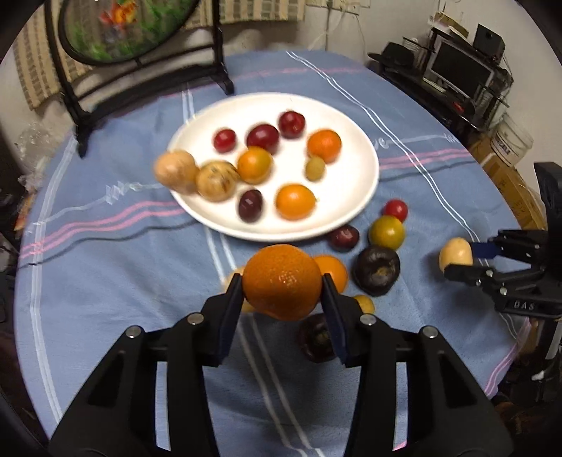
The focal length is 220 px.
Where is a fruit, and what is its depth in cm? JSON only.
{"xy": [281, 280], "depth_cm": 10.0}
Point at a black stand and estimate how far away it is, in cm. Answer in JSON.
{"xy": [217, 70], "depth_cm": 36.8}
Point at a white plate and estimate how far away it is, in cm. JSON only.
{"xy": [348, 184], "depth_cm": 24.3}
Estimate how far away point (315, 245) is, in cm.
21.1
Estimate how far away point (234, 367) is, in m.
0.15
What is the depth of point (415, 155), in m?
0.29
